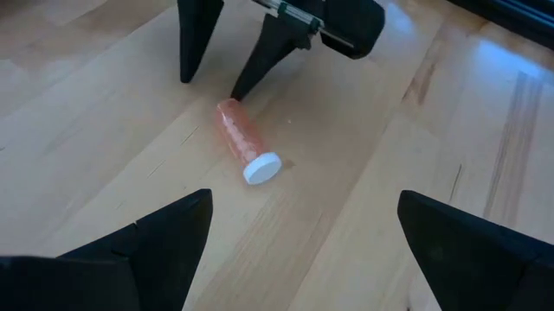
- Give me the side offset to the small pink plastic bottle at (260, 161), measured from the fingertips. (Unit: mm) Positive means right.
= -23
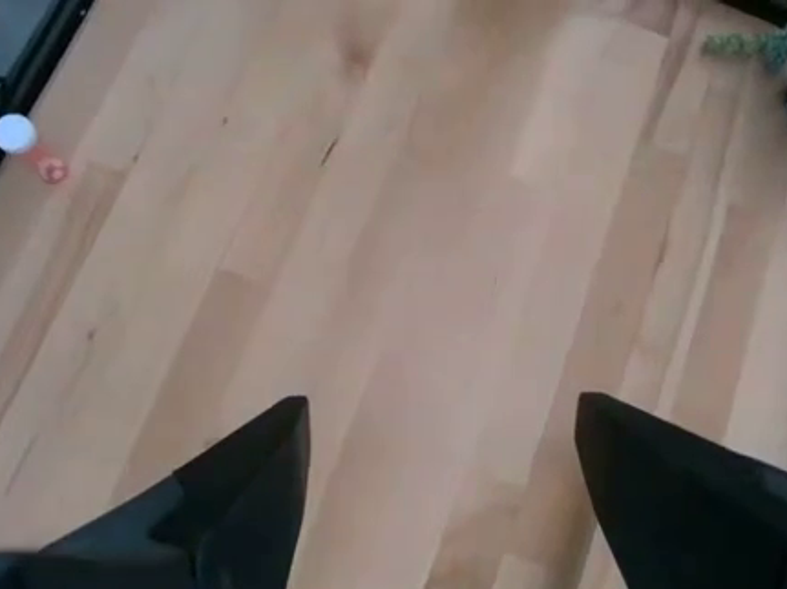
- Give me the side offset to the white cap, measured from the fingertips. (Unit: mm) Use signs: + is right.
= -267
